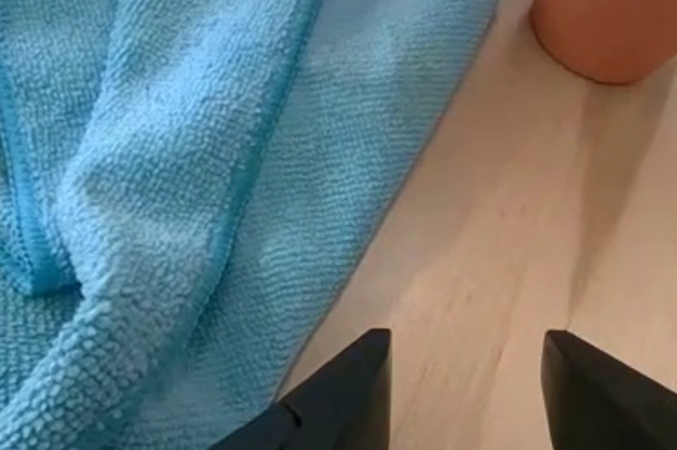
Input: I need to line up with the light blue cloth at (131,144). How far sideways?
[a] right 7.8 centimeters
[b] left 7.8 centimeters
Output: b
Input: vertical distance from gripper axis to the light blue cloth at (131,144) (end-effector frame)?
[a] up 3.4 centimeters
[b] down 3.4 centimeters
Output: a
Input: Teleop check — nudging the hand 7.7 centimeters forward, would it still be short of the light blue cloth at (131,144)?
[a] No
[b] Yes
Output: a
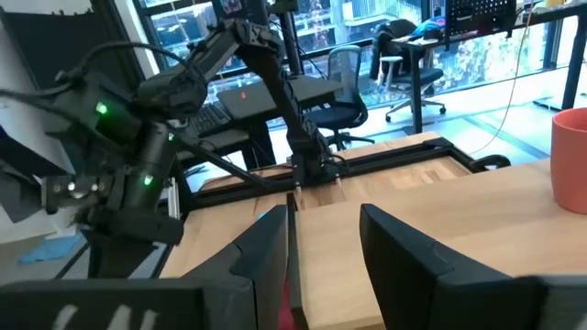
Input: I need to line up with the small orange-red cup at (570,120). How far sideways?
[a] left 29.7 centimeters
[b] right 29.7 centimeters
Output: b
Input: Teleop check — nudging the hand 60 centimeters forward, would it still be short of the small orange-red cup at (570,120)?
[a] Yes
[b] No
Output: b
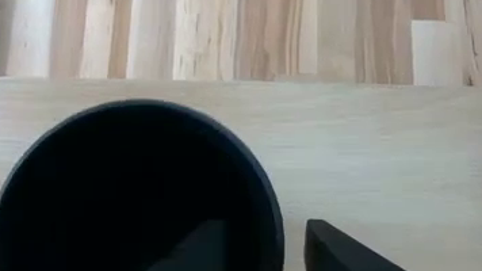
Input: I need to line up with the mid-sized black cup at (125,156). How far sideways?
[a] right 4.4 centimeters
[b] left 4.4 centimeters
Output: b
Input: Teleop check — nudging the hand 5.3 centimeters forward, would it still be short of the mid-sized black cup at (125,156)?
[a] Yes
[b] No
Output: b
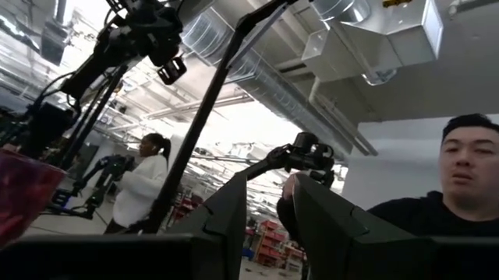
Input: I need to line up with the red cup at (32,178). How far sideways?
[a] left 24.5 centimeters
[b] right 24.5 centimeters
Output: a
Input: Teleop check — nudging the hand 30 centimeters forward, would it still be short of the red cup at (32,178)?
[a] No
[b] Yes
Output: a
